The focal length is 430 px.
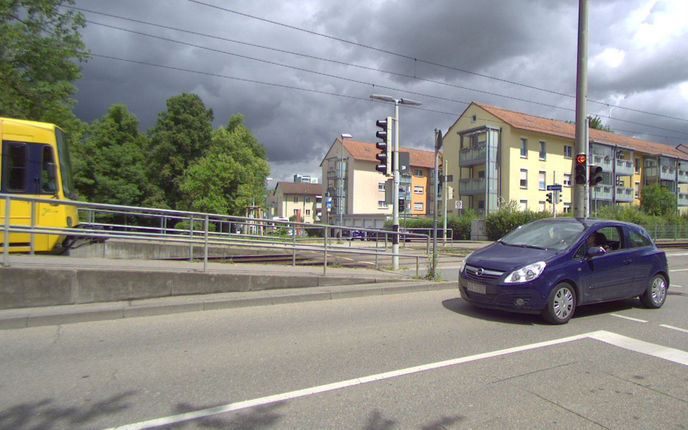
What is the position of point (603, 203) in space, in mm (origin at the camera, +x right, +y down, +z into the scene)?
(22631, -919, 35418)

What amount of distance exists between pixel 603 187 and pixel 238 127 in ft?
138

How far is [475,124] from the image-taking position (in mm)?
38625

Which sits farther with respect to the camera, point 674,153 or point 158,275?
point 674,153

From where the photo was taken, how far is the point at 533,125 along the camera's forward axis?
3727 centimetres

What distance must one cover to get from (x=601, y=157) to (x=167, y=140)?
49.8 metres

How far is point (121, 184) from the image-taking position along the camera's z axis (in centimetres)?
5328

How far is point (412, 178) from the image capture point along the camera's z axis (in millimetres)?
68638

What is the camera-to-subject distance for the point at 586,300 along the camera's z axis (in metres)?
6.07

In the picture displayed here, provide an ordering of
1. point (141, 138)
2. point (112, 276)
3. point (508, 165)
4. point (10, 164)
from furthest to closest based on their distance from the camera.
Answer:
point (141, 138) → point (508, 165) → point (10, 164) → point (112, 276)

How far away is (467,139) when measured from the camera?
1556 inches

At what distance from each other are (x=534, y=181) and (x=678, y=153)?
98.0 ft

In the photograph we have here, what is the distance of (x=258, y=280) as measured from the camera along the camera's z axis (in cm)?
731

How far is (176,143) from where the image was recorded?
58615 millimetres

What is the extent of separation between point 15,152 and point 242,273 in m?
9.44

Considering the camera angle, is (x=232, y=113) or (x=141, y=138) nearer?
(x=232, y=113)

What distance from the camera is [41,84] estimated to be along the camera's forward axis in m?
17.9

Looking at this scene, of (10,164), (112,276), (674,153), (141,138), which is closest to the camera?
(112,276)

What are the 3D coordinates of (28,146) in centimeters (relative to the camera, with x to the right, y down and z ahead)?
(-742, -157, 1062)

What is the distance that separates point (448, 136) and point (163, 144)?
35374mm

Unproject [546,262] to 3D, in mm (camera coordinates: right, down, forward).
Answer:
(2984, 665, 6044)

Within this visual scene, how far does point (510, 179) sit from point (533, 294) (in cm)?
3187

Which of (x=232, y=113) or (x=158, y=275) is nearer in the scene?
(x=158, y=275)
